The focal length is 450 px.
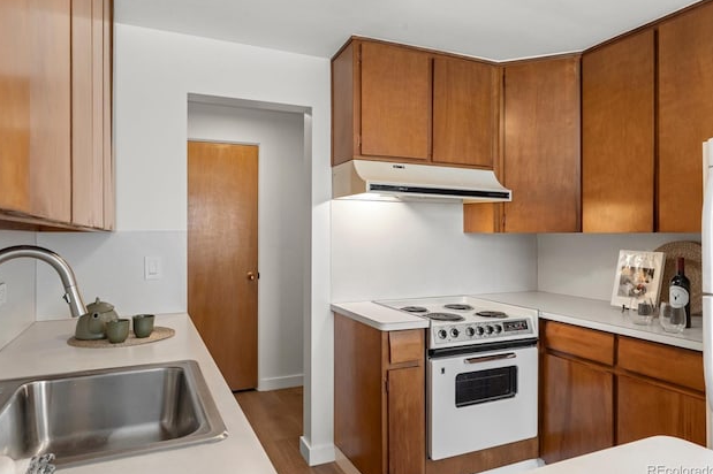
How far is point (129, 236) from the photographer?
2.30 m

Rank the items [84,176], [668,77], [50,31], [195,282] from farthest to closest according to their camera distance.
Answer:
[195,282], [668,77], [84,176], [50,31]

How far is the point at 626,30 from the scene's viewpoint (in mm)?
2429

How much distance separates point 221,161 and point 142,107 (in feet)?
4.88

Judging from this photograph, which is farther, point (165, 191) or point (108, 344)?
point (165, 191)

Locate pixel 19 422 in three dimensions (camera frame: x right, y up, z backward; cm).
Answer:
(-86, -47, -115)

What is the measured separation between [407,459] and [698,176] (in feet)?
6.29

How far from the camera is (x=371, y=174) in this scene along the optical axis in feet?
7.95

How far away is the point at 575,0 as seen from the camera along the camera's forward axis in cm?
210

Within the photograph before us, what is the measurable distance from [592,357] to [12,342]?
2.59 m

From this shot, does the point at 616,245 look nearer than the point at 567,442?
No

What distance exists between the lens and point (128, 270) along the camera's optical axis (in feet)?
7.52

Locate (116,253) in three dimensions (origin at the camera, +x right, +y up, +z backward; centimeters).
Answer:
(-121, -8, -227)

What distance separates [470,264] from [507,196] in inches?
26.6

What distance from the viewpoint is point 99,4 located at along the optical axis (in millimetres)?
1449

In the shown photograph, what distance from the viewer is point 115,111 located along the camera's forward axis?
89.3 inches

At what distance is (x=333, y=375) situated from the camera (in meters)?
2.77

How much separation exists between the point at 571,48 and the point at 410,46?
3.21 feet

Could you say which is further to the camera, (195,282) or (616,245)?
(195,282)

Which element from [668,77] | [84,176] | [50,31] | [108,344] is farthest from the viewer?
[668,77]

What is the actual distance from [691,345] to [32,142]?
2284mm

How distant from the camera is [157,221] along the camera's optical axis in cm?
237

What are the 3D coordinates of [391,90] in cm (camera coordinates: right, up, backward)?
(19, 83, -255)
